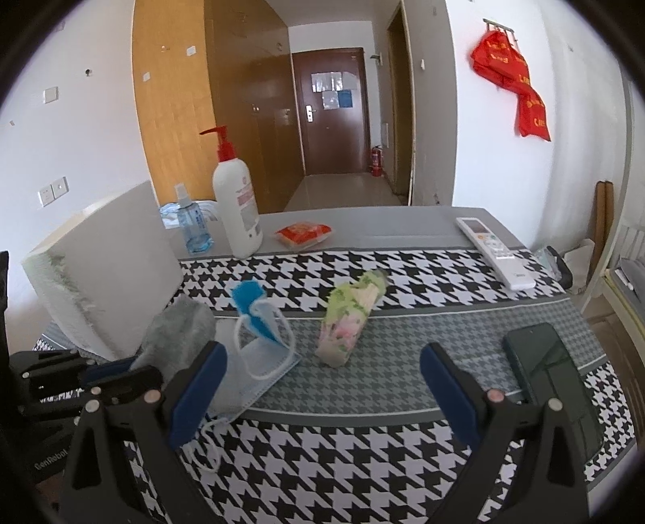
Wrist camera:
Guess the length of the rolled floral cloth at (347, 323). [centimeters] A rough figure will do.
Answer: 9 cm
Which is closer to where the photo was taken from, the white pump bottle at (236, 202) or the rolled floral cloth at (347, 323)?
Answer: The rolled floral cloth
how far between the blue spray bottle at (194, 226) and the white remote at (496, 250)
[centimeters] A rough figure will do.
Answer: 47 cm
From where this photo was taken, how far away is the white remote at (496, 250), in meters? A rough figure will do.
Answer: 0.29 m
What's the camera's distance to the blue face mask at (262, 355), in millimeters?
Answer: 214 mm
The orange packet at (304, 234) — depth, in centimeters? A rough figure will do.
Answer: 35 cm
